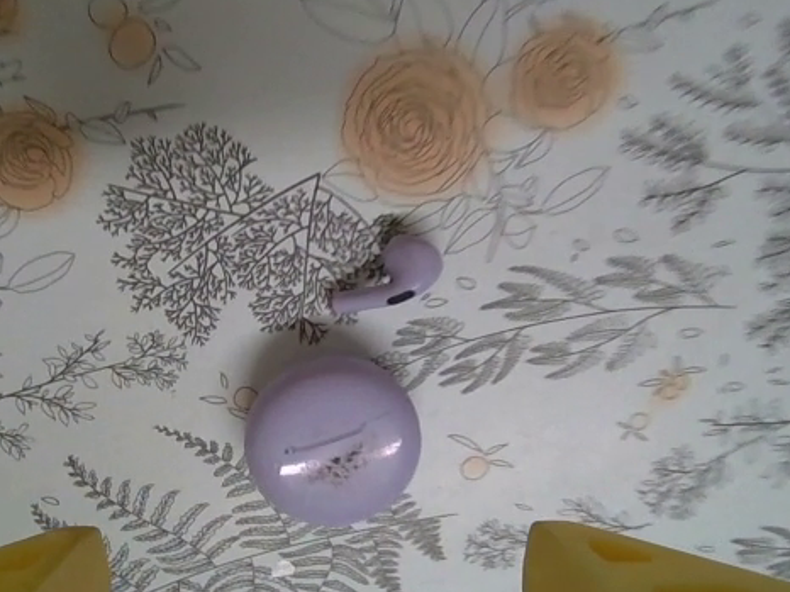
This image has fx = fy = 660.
Determine whether the round lilac pod is narrower than 10 centimetres. -> yes
how far is it the round lilac pod near (331, 438) to the small lilac earbud near (412, 263)
Use centimeters. Leave out the unit. -> 5
Checking: how far is the round lilac pod from my camera right now, in centimeters? Leave out the unit. -> 18
